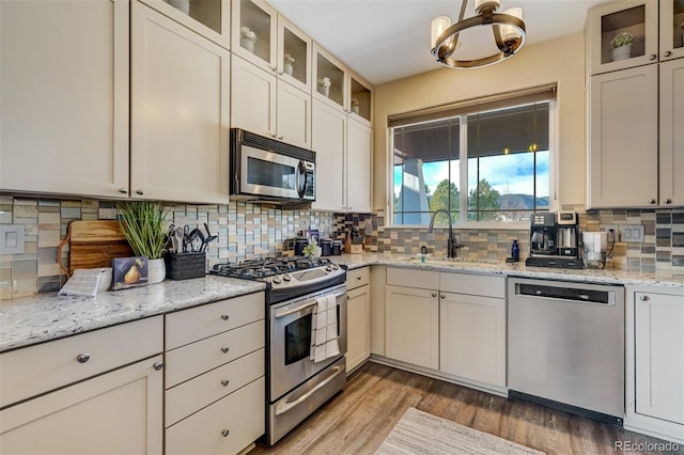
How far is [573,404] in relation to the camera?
6.57 ft

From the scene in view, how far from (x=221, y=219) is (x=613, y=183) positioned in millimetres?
2677

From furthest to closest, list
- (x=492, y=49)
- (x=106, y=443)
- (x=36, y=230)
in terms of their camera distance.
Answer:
(x=492, y=49)
(x=36, y=230)
(x=106, y=443)

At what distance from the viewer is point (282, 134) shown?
2.25 meters

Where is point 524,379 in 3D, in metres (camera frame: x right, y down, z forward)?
(1.24, 1.04, 2.15)

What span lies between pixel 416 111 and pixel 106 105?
8.44ft

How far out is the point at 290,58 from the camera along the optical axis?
7.72 feet

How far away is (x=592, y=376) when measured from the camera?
1947mm

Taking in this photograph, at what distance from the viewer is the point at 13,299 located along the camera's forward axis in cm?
133

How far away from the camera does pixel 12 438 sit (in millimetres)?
898

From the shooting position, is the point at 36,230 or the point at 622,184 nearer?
the point at 36,230

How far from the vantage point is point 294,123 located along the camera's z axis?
2.35m

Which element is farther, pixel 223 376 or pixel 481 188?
pixel 481 188

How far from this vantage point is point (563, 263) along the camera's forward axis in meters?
2.22

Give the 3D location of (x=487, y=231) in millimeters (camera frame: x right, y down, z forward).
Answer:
(1296, 33, 2809)

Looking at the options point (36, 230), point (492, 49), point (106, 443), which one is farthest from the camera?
point (492, 49)

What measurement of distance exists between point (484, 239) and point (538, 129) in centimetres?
102

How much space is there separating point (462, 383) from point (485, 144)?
2.05 metres

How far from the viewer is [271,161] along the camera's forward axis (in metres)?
2.06

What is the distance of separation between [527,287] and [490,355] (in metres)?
0.56

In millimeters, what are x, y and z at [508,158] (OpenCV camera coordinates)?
(1467, -608, 2791)

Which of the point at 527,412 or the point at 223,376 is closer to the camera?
the point at 223,376

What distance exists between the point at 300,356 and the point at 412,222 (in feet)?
6.11
